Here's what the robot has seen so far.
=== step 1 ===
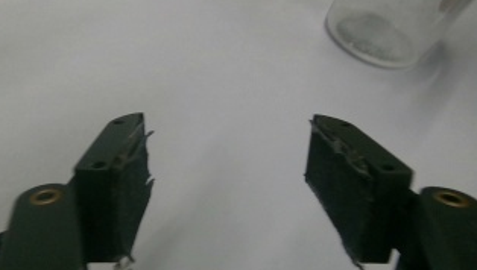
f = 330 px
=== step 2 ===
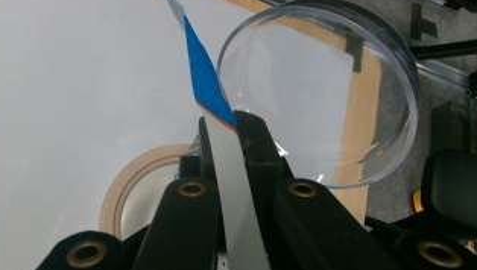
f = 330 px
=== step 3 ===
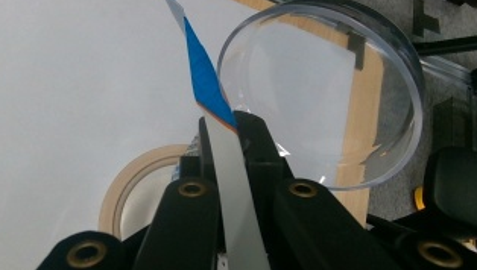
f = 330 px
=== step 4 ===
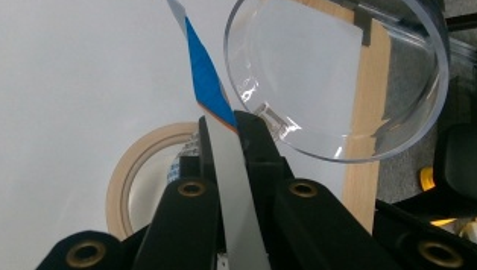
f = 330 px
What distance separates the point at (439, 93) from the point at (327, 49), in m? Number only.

0.234

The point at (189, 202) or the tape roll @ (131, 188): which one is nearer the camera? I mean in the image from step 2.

point at (189, 202)

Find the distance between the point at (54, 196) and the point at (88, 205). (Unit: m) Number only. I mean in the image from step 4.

0.024

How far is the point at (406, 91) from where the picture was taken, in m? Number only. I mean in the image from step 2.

0.109

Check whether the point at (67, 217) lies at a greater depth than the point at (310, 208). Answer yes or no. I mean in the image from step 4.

yes

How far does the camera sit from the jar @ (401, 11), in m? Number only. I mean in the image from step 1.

0.225

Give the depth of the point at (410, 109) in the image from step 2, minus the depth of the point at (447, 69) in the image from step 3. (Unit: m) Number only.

-1.282

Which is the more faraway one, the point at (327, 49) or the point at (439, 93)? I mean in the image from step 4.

point at (327, 49)

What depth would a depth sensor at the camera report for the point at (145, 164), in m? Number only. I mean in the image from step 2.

0.158

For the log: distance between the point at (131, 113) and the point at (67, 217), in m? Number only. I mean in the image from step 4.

0.088

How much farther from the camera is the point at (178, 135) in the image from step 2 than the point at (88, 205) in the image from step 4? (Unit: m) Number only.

0.048

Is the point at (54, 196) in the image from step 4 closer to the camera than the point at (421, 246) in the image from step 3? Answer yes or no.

no

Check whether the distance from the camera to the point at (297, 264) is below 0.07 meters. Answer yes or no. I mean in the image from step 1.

no

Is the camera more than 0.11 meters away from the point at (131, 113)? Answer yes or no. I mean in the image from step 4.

yes

